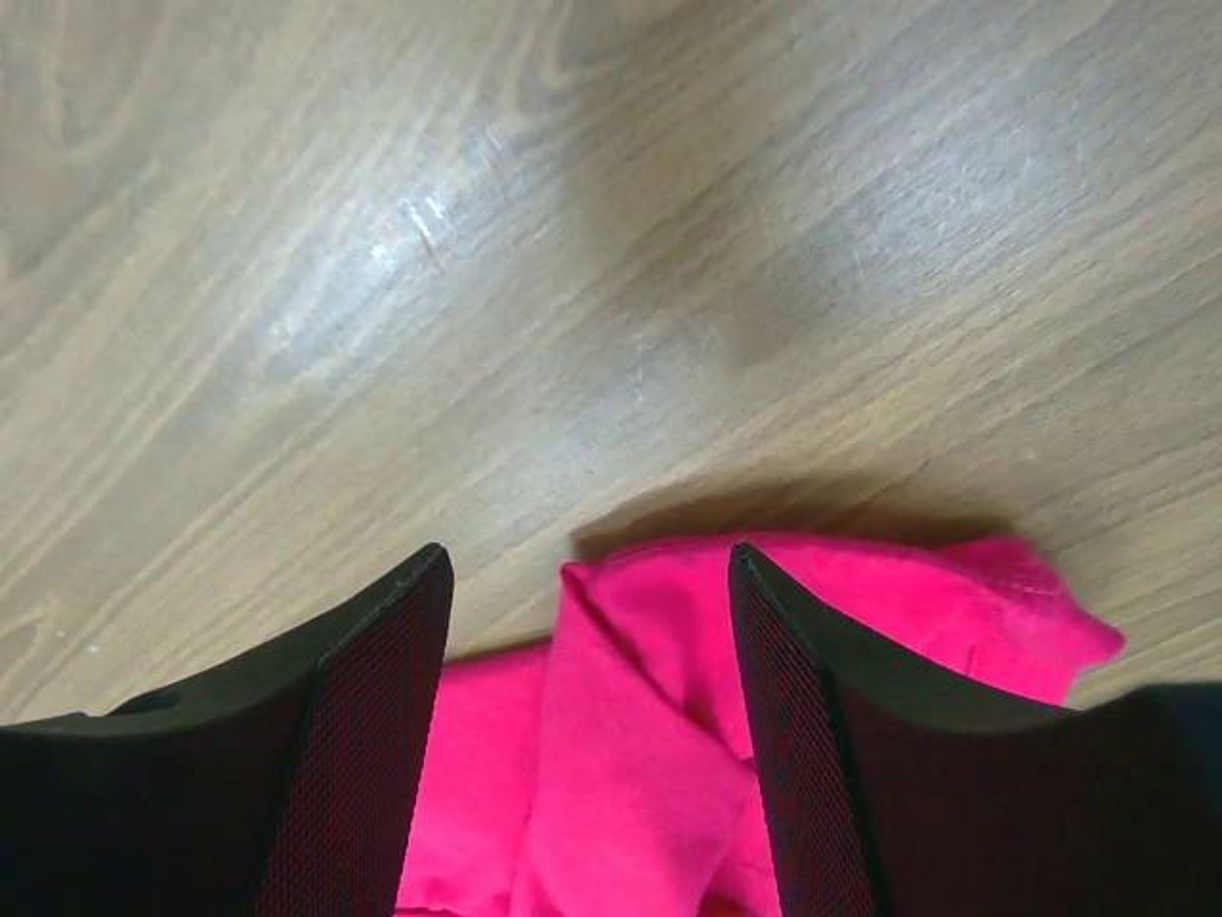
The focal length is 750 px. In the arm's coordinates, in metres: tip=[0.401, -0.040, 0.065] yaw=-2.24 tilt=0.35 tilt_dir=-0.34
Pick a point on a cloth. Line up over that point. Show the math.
Cloth: pixel (592, 791)
Spot straight below the gripper: (614, 439)
Offset right in the picture ≈ -0.005 m
Offset up in the picture ≈ -0.108 m
Picture right, in the arm's axes = (cos(yaw), sin(yaw)) = (cos(-2.24), sin(-2.24)) = (-0.620, -0.784)
Picture up, in the arm's axes = (-sin(yaw), cos(yaw)) = (0.784, -0.620)
Move = offset right × picture right + offset up × picture up = -0.005 × (-0.620, -0.784) + (-0.108) × (0.784, -0.620) = (-0.082, 0.071) m
New position = tip + move = (0.401, -0.040) + (-0.082, 0.071) = (0.319, 0.031) m
Length of the move = √((-0.082)² + 0.071²) = 0.108 m
Lined up already (within 0.02 m)? 0.108 ≥ 0.02, so no
